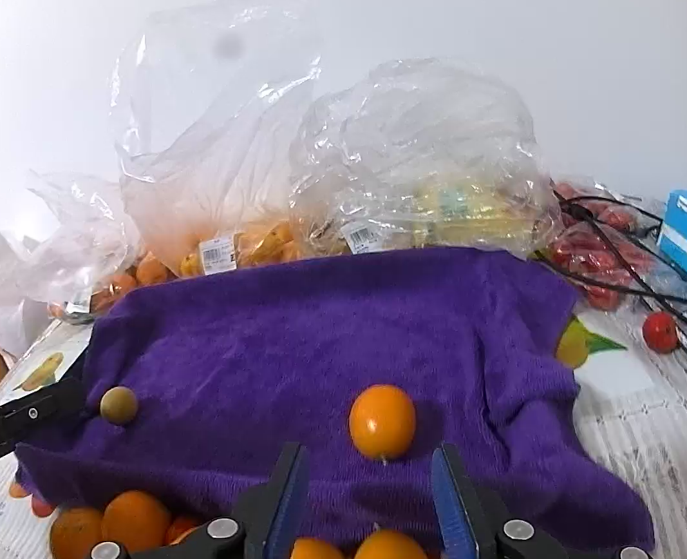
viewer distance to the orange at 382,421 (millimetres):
167
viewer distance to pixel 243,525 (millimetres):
70
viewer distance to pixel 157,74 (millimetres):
283
